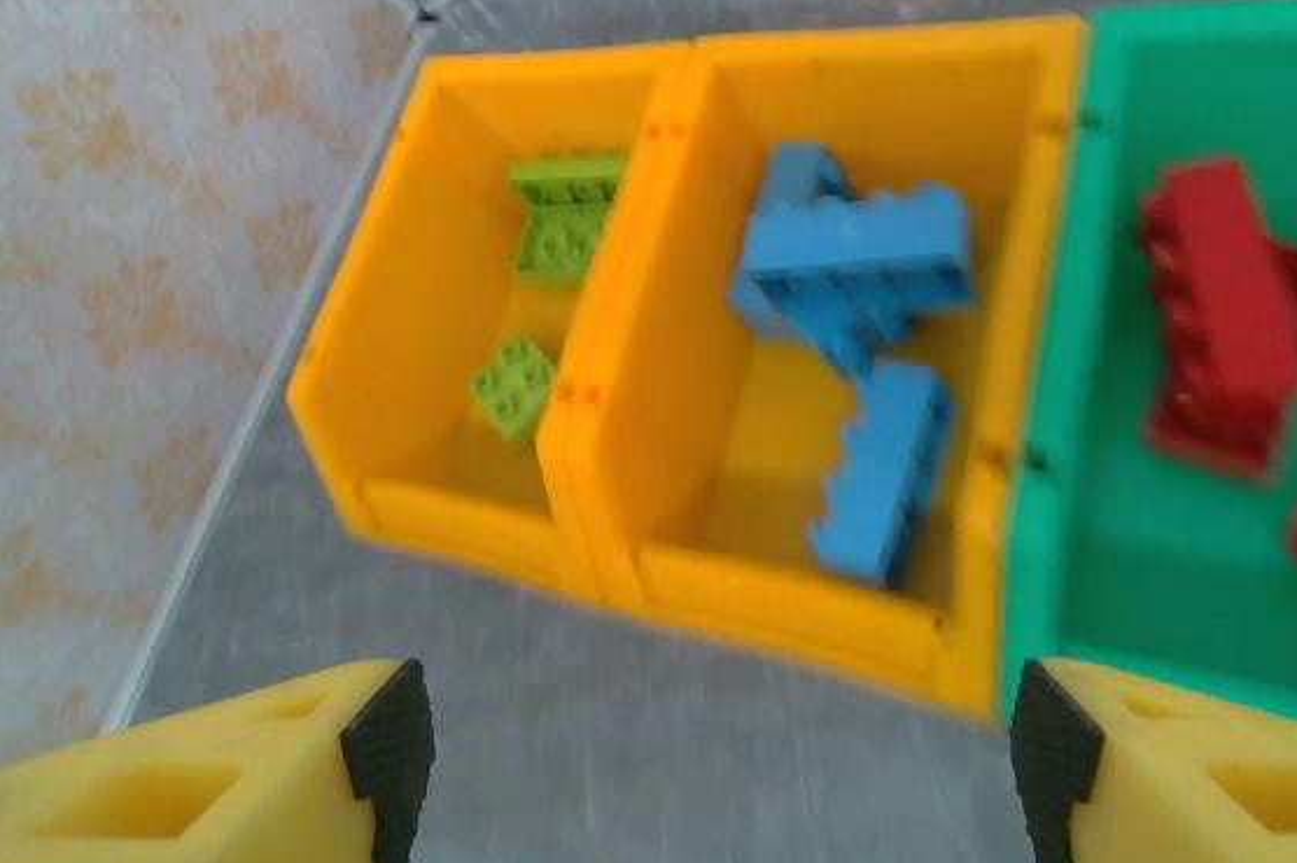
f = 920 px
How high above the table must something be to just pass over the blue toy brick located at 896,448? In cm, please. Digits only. 3.6
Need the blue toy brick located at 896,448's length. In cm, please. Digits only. 6.4
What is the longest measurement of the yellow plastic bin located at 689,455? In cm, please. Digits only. 18.1
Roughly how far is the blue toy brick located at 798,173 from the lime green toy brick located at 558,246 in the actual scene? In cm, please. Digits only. 11.7
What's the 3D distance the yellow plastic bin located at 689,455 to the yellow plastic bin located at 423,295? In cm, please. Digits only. 12.9
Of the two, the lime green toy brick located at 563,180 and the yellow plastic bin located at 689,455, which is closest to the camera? yellow plastic bin
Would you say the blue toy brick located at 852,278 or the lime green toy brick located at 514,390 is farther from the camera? lime green toy brick
